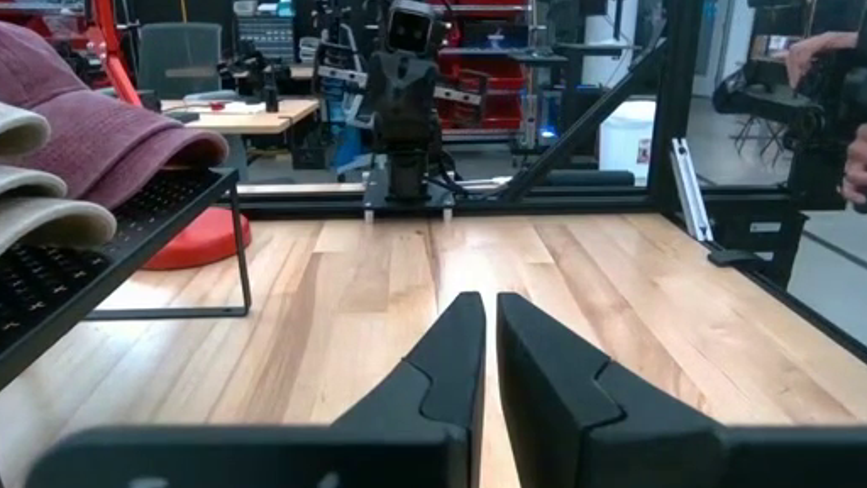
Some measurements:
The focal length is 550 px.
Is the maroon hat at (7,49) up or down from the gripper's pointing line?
You'd move up.
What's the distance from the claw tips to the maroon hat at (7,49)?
The gap is 403 millimeters.
